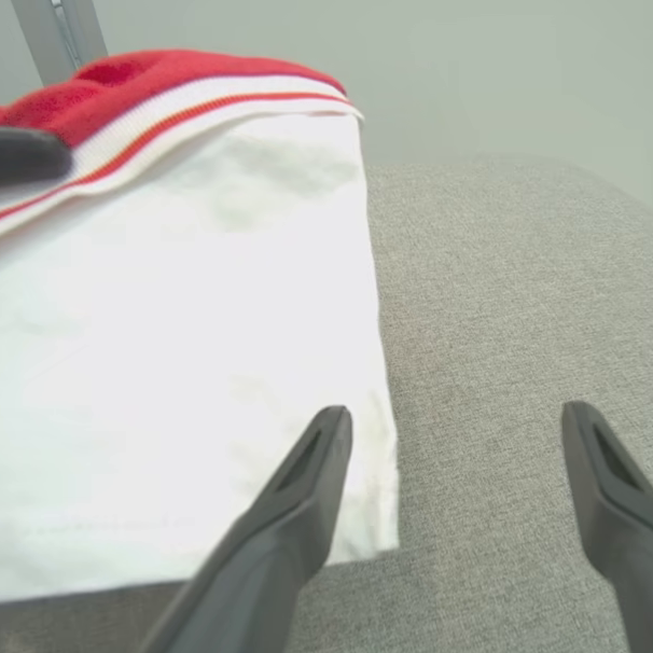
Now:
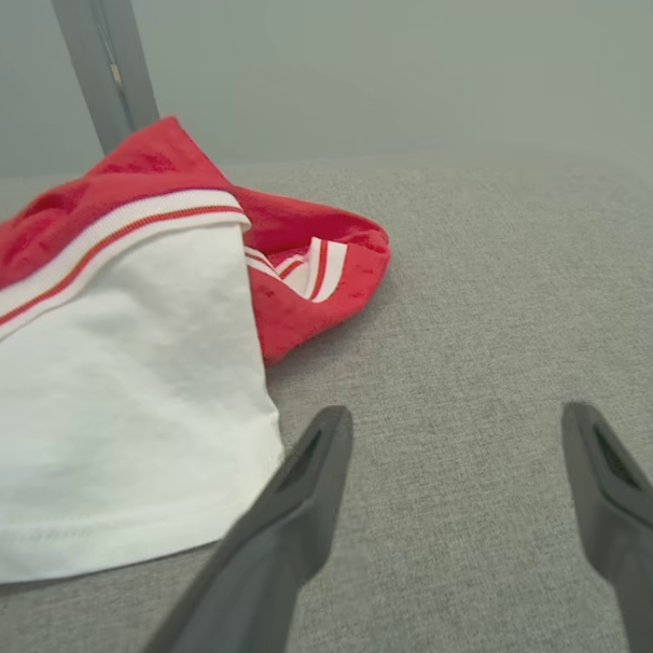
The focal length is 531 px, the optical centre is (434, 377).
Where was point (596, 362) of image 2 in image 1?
[548, 349]
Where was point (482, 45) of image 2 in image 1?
[444, 54]
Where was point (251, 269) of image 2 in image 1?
moved
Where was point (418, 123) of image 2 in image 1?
[387, 131]
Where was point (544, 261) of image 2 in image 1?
[502, 258]
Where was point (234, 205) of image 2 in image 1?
moved
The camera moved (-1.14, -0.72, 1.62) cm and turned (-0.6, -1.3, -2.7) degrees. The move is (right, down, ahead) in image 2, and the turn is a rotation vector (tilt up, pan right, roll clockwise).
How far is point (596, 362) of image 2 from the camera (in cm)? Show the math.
Match in image 1: (548, 349)
Lens distortion: small
With the camera's turn undone = (548, 349) rotated by (0.6, 1.3, 2.7) degrees = (562, 349)
Disparity in x = 562 - 596 = -34 px
Pixels from centre = 562 - 434 = 128 px
Depth = (focal length * move right - pixels from centre * move ahead) / disparity = (531 * (-1.14) - 128 * 1.62) / (-34) = (-605.34 - 207.36) / (-34) = -812.7 / (-34) = 23.9 cm
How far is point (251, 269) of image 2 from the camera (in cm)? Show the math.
Match in image 1: it moved, so can't triangulate
Depth ~ 19.7 cm
